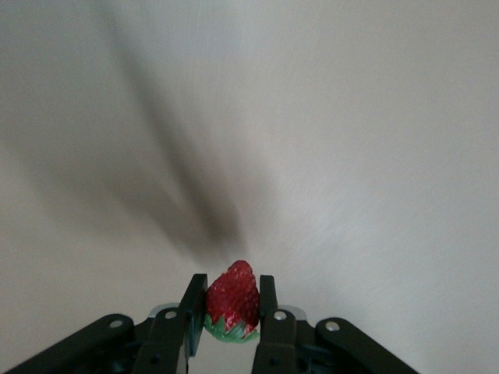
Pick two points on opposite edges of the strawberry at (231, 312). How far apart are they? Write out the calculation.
Actual size ≈ 3.6 cm
Edge pixels: (229, 341), (235, 262)
Size in pixels = sqrt((235 - 229)^2 + (341 - 262)^2) = 79 px
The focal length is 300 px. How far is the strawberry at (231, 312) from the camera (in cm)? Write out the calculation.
Depth = focal length * actual size / size in pixels = 300 * 3.6 / 79 = 13.7 cm
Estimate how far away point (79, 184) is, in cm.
17.4
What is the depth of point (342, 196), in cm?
18.4
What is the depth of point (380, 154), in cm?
17.9
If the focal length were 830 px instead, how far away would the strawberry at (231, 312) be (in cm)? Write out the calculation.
Depth = focal length * actual size / size in pixels = 830 * 3.6 / 79 = 37.8 cm
